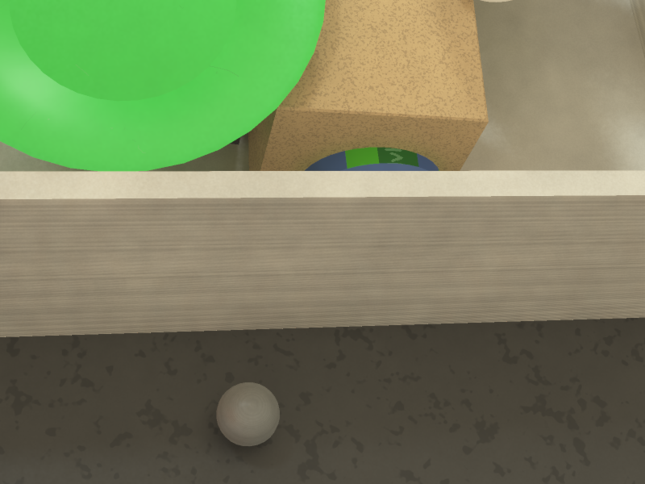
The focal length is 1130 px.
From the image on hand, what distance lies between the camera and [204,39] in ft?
1.430

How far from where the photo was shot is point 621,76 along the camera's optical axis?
1.872 feet

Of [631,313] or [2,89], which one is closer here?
[2,89]

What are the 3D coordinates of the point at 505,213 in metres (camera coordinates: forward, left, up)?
(0.400, -0.065, 0.010)

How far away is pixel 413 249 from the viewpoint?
1.379 feet

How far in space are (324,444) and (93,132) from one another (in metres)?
0.157

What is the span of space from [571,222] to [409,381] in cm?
11.0

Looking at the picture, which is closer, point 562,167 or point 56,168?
point 56,168

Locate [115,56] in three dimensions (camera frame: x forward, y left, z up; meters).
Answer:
(0.430, 0.079, 0.070)

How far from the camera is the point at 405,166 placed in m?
0.454

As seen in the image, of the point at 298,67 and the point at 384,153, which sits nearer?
the point at 298,67

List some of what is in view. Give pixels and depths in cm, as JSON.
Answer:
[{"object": "ball", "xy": [247, 414], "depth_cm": 43.7}]

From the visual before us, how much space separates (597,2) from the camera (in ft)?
1.933

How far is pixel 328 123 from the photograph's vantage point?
0.435 meters

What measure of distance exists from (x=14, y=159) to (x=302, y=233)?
6.28 inches

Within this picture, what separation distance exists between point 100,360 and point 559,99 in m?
0.257

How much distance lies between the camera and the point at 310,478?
0.455 m

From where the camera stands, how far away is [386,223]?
39.8 cm
